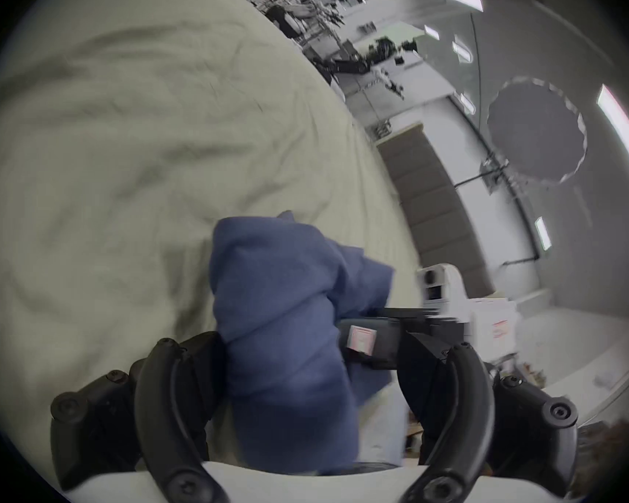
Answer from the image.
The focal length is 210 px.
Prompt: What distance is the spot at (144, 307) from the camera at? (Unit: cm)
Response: It's about 6.5 cm away.

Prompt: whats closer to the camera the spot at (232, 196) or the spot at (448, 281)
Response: The closer one is the spot at (232, 196).

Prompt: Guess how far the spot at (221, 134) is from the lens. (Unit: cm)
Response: The camera is 12.6 cm from the spot at (221, 134).

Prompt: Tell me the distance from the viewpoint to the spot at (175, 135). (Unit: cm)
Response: Somewhere near 9.2 cm.

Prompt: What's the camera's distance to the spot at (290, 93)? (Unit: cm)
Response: I'd say 26.9 cm.

